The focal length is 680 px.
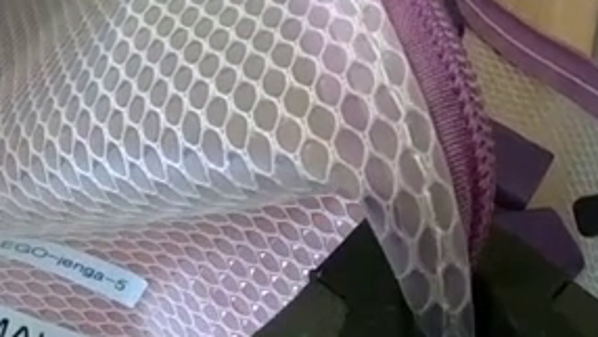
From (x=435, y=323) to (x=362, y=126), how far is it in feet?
0.087

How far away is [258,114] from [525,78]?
6.99 inches

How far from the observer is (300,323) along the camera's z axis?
6.6 cm

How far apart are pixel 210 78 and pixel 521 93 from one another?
17.1 centimetres

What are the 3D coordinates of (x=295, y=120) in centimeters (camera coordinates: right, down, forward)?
(0.0, -0.7, 9.6)

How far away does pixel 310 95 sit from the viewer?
0.313ft

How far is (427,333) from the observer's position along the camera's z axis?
3.10 inches

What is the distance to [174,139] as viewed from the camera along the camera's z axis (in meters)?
0.113

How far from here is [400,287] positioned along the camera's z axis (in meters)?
0.075

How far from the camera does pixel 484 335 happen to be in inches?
2.91

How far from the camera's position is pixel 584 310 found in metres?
0.067

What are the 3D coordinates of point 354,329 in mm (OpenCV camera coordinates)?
(5, 15, 64)

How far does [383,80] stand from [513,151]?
16.2cm

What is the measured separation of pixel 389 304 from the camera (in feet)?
0.229

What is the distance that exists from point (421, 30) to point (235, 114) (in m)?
0.032

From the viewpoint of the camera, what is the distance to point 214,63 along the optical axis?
11.1 centimetres

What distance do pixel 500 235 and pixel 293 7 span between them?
1.78 inches

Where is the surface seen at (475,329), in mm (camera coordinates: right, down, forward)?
(20, 18, 76)
